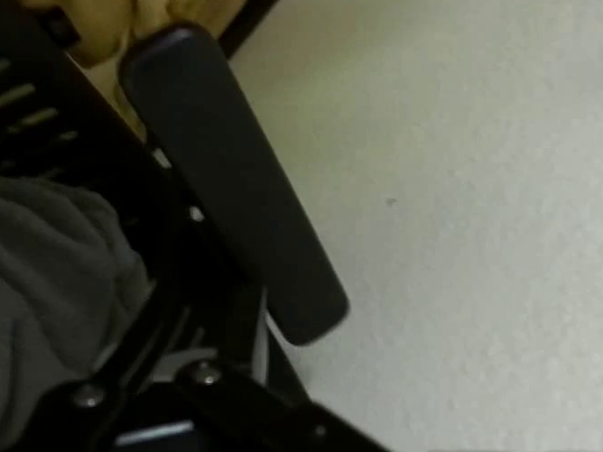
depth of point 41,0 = 88 cm.
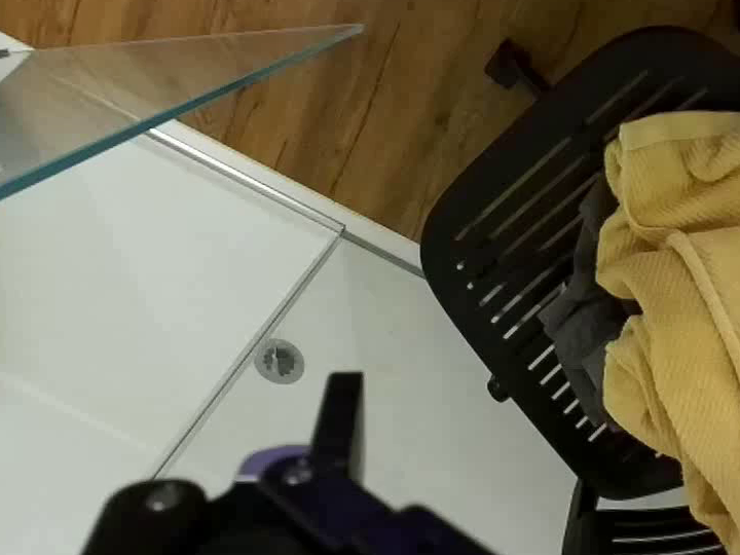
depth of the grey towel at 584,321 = 83 cm.
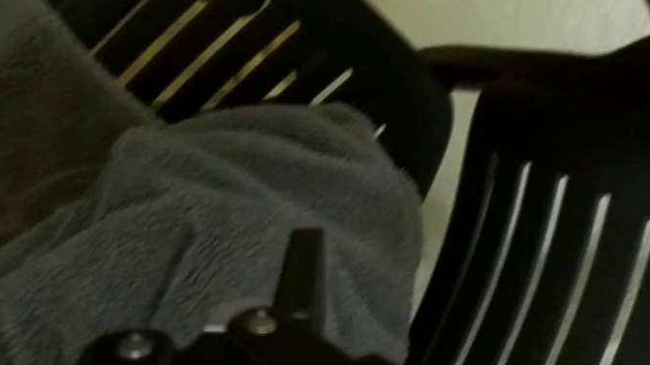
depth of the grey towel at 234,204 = 35 cm.
